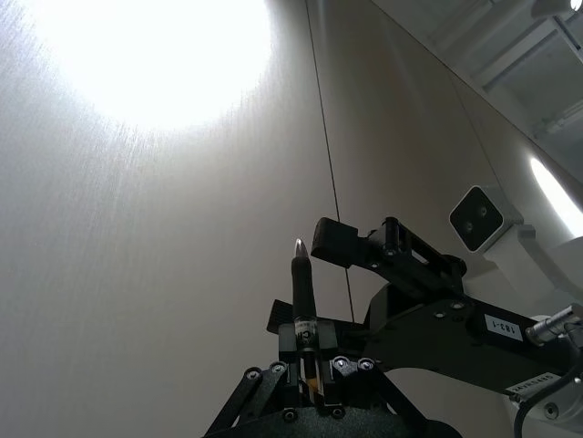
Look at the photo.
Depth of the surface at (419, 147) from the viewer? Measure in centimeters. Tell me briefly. The camera is separated from the surface at (419, 147) by 119.7 cm.
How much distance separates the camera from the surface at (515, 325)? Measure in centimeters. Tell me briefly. Looking through the camera, the surface at (515, 325) is about 20.9 cm away.
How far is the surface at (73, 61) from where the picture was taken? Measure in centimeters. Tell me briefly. The surface at (73, 61) lies at roughly 53.4 cm from the camera.
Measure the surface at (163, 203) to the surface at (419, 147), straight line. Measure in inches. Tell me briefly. The straight-line distance between the surface at (163, 203) and the surface at (419, 147) is 37.0 in.
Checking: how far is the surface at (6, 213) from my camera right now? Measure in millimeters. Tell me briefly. Measured from the camera, the surface at (6, 213) is 379 mm away.
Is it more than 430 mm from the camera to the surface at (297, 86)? yes
